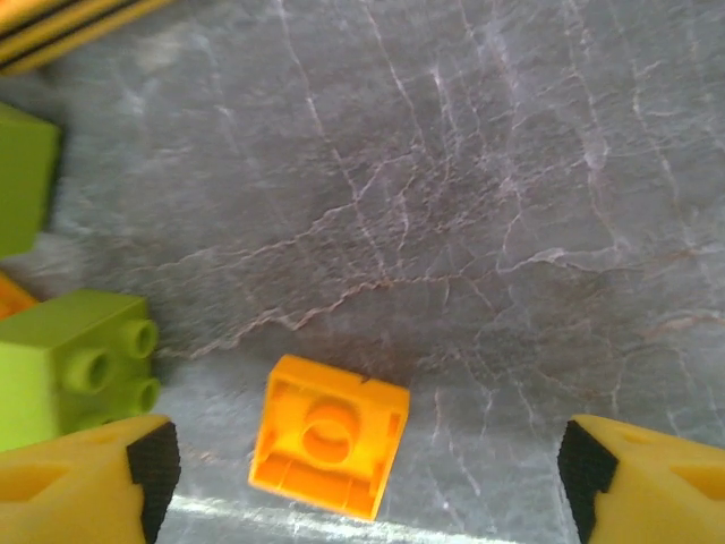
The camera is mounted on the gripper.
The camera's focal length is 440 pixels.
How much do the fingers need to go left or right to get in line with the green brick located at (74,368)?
Looks like 0.059 m left.
